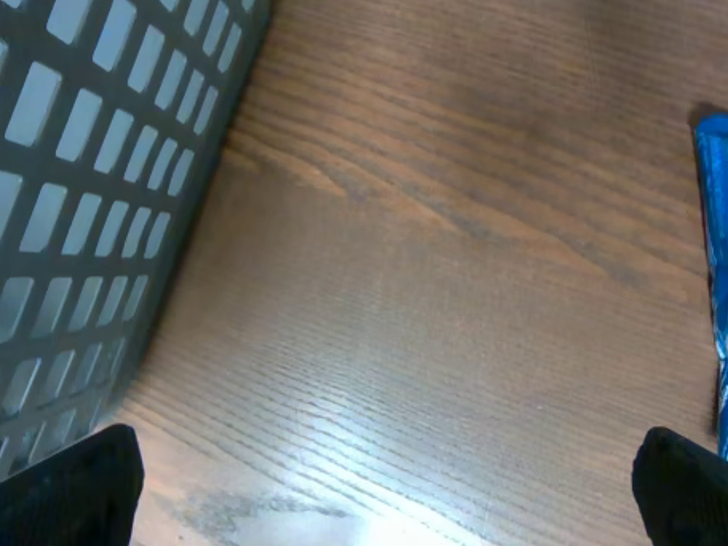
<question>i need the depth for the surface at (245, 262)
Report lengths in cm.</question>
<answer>33.2 centimetres</answer>
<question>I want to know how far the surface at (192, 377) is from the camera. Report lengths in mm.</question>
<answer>335 millimetres</answer>
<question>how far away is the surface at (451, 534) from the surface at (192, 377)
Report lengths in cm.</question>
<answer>18.6 centimetres</answer>
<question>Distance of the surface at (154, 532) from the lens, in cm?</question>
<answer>33.6 centimetres</answer>
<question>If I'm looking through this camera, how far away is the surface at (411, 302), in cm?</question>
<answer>31.3 centimetres</answer>
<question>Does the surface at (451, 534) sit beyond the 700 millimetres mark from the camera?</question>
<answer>no</answer>
